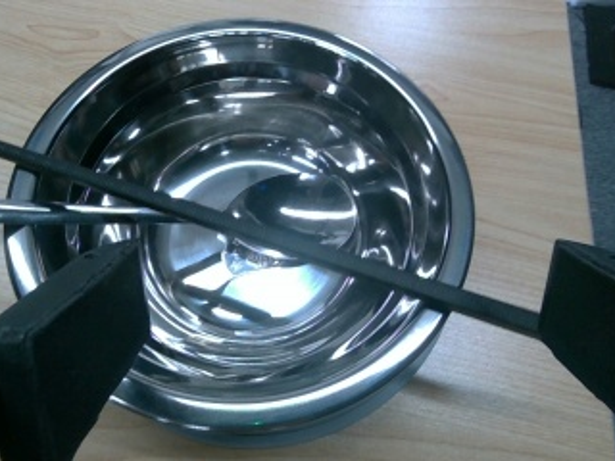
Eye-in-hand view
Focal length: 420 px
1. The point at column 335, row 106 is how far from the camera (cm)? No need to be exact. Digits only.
16
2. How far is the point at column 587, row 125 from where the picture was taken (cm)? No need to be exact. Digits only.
104
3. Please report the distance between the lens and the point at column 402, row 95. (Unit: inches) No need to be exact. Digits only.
6
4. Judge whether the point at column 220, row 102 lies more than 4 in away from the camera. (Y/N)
Y.
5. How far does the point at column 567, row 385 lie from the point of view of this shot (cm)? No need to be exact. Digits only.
16
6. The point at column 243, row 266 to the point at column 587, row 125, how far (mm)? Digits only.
1174
